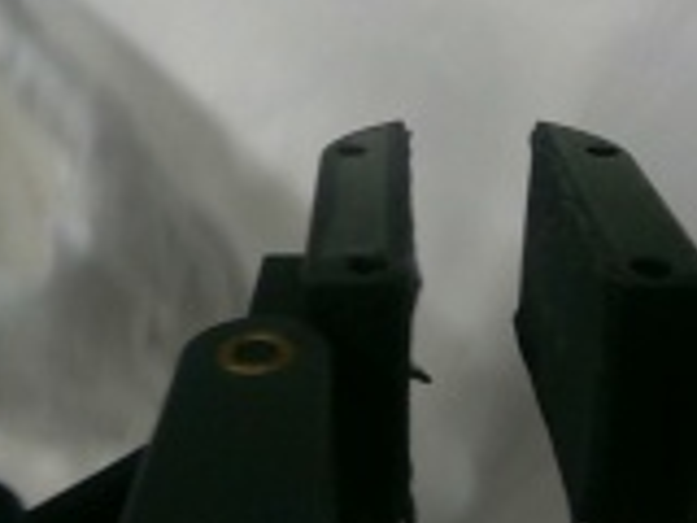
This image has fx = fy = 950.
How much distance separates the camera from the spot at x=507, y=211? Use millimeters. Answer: 177 mm, roughly.
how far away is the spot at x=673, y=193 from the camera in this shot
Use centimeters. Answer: It's about 17.3 cm away.
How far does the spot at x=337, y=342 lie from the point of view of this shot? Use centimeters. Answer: 7.8 cm from the camera.
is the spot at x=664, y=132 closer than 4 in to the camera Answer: No.
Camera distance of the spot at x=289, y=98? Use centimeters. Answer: Approximately 19.8 cm.
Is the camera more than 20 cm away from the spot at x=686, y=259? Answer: No.
